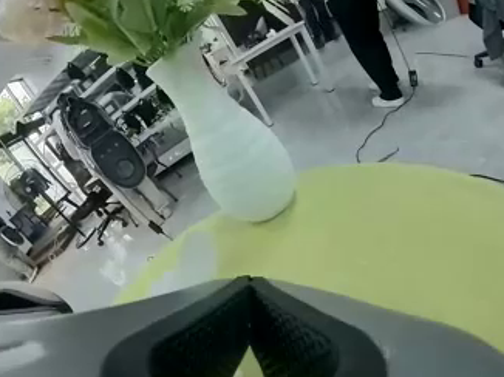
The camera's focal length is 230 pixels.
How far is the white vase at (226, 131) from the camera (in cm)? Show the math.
Actual span ≈ 7.2 cm
Opposite edges: (193, 152), (253, 115)
Span in the image = √((253 - 193)² + (152 - 115)²) = 70 px
Depth = focal length × actual span / span in the image = 230 × 7.2 / 70 = 23.7 cm
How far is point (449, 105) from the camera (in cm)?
113.8
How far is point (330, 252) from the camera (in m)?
0.187
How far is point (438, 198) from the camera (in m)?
0.164
